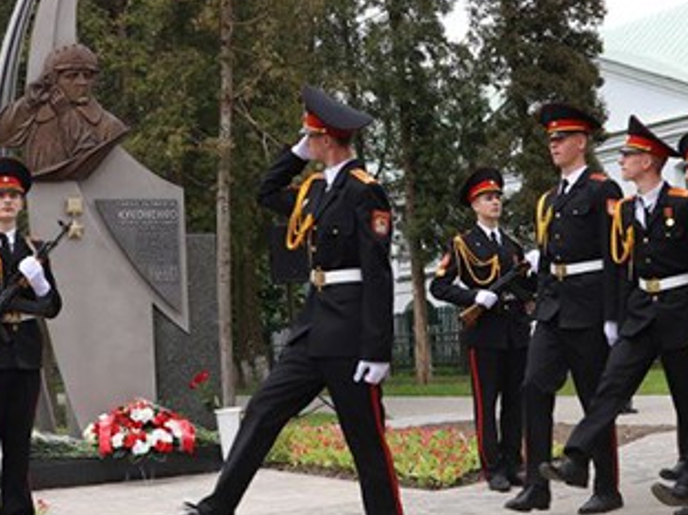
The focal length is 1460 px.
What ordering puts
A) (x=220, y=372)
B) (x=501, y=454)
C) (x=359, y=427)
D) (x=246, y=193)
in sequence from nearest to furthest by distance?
(x=359, y=427)
(x=501, y=454)
(x=220, y=372)
(x=246, y=193)

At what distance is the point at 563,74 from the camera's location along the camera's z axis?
34.3 m

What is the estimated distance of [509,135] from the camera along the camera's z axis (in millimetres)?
33086

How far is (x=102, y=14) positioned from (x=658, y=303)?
68.9ft

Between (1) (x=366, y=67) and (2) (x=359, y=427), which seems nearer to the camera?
(2) (x=359, y=427)

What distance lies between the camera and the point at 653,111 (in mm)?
49846

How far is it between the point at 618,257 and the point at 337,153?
2068 mm

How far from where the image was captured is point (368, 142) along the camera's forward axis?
1371 inches

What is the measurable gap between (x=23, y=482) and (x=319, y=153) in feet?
9.66

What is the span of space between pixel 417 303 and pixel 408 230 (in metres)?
2.05

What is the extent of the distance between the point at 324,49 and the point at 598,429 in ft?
86.2

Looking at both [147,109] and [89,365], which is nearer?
[89,365]

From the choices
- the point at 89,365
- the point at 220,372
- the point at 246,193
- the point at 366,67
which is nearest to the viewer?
the point at 89,365

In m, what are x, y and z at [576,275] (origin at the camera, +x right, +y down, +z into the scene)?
(1.39, 0.10, 8.75)

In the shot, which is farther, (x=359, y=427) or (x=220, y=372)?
(x=220, y=372)

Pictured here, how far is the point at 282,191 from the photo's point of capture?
7.60 meters

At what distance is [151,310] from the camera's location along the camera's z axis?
15.8m

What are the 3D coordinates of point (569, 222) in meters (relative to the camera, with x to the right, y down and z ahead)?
(1.36, -0.22, 8.80)

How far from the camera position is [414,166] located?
3354 centimetres

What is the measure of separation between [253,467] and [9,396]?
2.26m

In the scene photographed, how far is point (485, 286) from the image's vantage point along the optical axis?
10.4m

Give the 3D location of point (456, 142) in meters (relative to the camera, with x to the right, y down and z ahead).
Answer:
(2.61, -2.67, 33.70)

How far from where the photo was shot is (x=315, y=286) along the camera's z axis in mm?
7295
